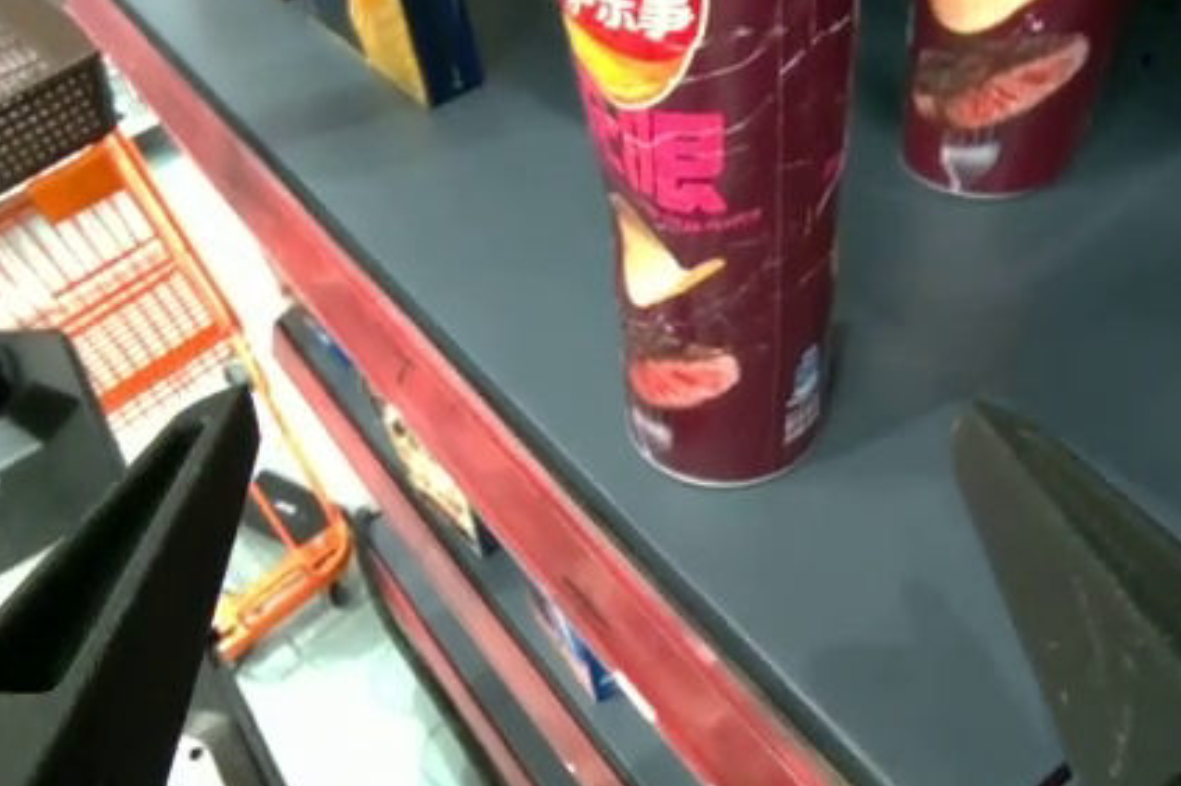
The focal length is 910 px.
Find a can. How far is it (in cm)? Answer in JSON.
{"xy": [1023, 6], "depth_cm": 31.5}
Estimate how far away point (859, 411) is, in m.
0.31
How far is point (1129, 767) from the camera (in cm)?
8.4
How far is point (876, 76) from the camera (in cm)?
43.1
